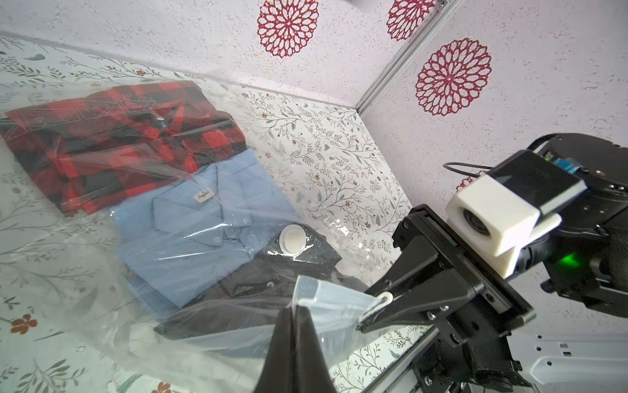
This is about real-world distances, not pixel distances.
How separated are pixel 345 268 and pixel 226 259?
25.1 centimetres

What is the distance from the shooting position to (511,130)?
1.974ft

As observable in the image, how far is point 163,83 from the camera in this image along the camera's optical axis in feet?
1.515

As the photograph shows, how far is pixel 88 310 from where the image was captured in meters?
0.262

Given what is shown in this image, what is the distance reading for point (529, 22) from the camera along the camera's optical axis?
1.823ft

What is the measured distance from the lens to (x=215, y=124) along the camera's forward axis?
1.555 feet

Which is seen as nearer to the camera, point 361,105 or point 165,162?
point 165,162

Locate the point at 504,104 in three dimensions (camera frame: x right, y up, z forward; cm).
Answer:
(57.3, 23.3, 60.7)

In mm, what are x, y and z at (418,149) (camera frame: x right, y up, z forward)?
(437, 155, 800)

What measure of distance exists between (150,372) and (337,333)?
258 millimetres

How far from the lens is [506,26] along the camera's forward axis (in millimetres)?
589

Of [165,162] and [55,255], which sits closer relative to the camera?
[55,255]

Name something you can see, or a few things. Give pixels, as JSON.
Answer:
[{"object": "vacuum bag", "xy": [217, 340]}]

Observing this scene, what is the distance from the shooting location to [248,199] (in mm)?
424

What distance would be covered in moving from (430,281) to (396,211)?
1.721ft

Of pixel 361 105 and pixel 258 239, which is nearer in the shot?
pixel 258 239

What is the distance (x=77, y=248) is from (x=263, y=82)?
0.570 m

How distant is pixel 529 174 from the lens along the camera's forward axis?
0.365ft
